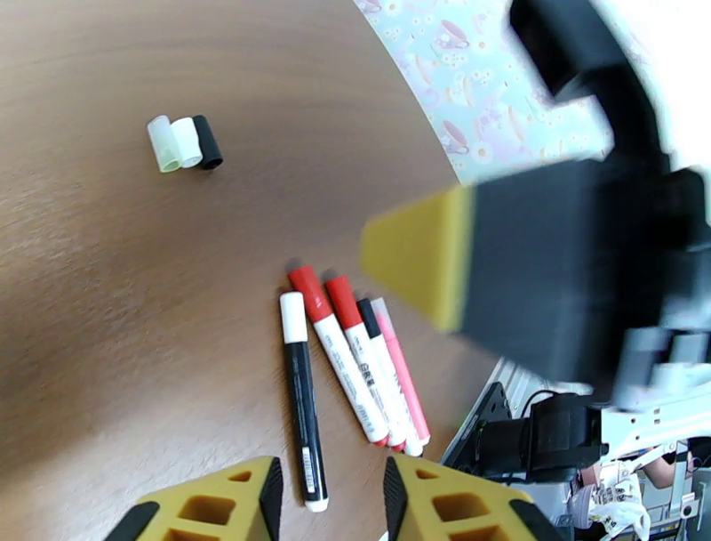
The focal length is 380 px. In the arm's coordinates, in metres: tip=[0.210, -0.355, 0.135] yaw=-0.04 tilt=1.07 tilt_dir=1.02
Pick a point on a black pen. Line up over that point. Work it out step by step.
Black pen: at (315, 491)
Going straight down, the gripper lands at: (186, 440)
Gap right in the image ≈ 0.082 m
Gap up in the image ≈ -0.031 m
Image right, in the arm's axes = (cos(yaw), sin(yaw)) = (cos(-0.04), sin(-0.04)) = (0.999, -0.040)
Image up, in the arm's axes = (-sin(yaw), cos(yaw)) = (0.040, 0.999)
Move = gap right · image right + gap up · image up = 0.082 · (0.999, -0.040) + (-0.031) · (0.040, 0.999) = (0.081, -0.034) m
Goal = tip + move = (0.210, -0.355) + (0.081, -0.034) = (0.291, -0.389) m
Length of the move = √(0.081² + (-0.034)²) = 0.088 m
Lined up to begin with (within 0.02 m)? 0.088 ≥ 0.02, so no
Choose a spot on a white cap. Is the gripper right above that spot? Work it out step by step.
White cap: at (183, 128)
Going straight down, the gripper lands at: (186, 440)
Gap right in the image ≈ -0.038 m
Gap up in the image ≈ 0.181 m
Image right, in the arm's axes = (cos(yaw), sin(yaw)) = (cos(-0.04), sin(-0.04)) = (0.999, -0.040)
Image up, in the arm's axes = (-sin(yaw), cos(yaw)) = (0.040, 0.999)
Move = gap right · image right + gap up · image up = -0.038 · (0.999, -0.040) + 0.181 · (0.040, 0.999) = (-0.031, 0.182) m
Goal = tip + move = (0.210, -0.355) + (-0.031, 0.182) = (0.179, -0.173) m
Length of the move = √((-0.031)² + 0.182²) = 0.185 m
Lined up (within 0.02 m)? 0.185 ≥ 0.02, so no
